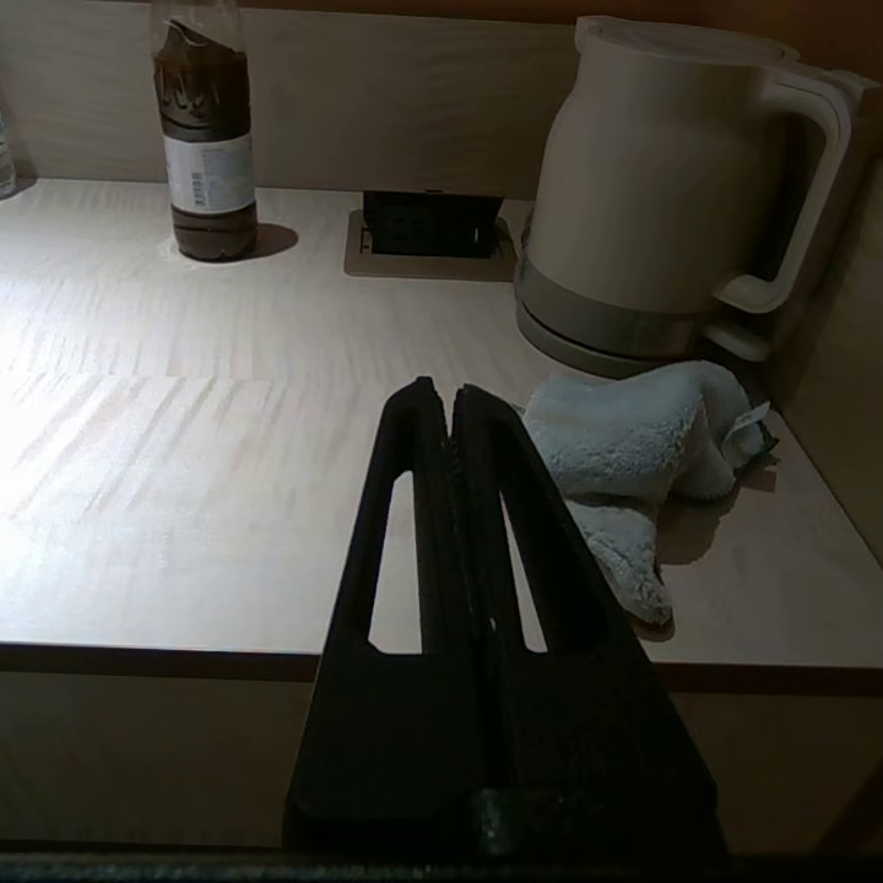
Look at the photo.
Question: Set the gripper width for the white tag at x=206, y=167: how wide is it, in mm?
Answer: 59 millimeters

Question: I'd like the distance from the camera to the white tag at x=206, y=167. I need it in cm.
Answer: 56.0 centimeters

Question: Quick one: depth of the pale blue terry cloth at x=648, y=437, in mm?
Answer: 350 millimeters

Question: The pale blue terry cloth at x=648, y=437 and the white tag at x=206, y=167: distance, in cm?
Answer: 37.5 centimeters

